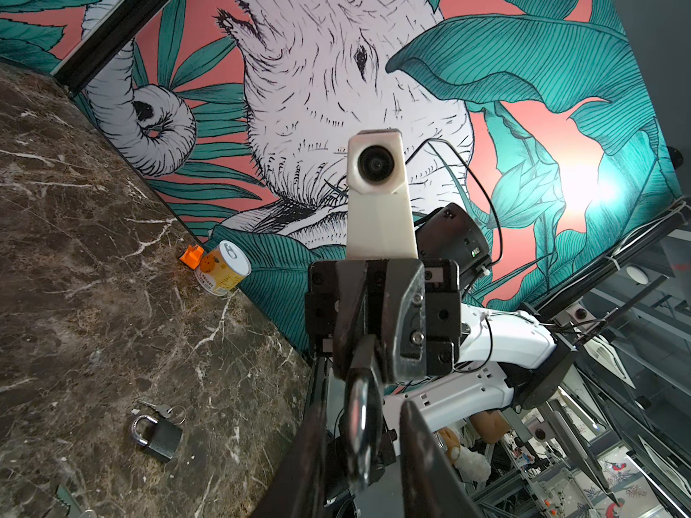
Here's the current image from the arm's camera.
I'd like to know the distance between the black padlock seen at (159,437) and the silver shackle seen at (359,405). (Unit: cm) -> 31.4
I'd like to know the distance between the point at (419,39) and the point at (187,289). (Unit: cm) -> 62.4
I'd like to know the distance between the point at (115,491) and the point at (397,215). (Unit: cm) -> 33.1
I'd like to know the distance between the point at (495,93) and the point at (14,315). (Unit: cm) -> 79.2
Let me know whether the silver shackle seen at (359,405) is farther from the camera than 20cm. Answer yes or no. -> No
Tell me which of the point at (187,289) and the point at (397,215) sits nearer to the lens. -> point at (397,215)
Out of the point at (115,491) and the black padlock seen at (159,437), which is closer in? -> point at (115,491)
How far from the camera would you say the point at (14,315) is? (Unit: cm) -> 28.6
